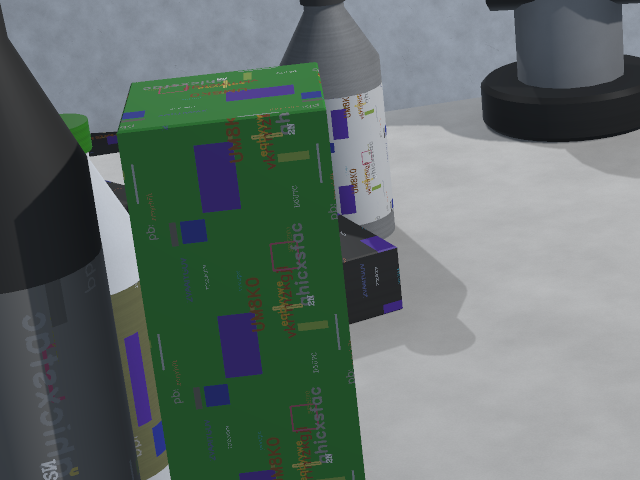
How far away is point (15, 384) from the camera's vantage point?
1.880 feet

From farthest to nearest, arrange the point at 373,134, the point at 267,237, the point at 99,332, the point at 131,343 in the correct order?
the point at 373,134 → the point at 131,343 → the point at 99,332 → the point at 267,237

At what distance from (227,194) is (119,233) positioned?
0.128 meters

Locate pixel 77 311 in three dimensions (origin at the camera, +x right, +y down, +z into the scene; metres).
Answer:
(-0.093, 0.027, 0.578)

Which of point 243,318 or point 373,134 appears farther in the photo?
point 373,134

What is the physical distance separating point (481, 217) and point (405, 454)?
0.325 meters

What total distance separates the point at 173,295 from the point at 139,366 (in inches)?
5.02

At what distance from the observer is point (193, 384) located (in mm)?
573

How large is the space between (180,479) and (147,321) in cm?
6.8

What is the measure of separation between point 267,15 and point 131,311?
285.2 cm

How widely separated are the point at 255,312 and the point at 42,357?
8.4cm

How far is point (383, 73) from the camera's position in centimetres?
348.6

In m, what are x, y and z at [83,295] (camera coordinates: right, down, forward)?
(-0.091, 0.021, 0.579)

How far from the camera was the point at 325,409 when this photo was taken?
1.901 feet

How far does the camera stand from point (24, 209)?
553mm

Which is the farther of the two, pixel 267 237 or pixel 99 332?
pixel 99 332

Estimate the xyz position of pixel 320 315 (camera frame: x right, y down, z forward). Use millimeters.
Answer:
(0, 28, 566)

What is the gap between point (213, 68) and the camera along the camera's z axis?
353.0 cm

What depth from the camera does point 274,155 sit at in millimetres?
543

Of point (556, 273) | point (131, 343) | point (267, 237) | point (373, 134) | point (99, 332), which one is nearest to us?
point (267, 237)

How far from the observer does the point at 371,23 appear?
3.447 meters

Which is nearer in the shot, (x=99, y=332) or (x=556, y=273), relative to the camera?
(x=99, y=332)

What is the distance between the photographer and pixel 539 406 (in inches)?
29.69
